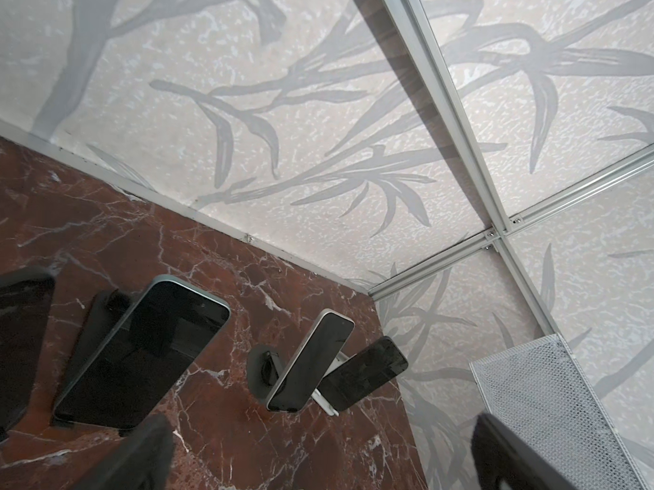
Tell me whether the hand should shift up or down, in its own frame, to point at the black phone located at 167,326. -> down
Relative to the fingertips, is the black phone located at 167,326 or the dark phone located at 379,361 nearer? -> black phone
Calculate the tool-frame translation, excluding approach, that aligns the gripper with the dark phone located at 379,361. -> right 0.097 m, then down 0.294 m
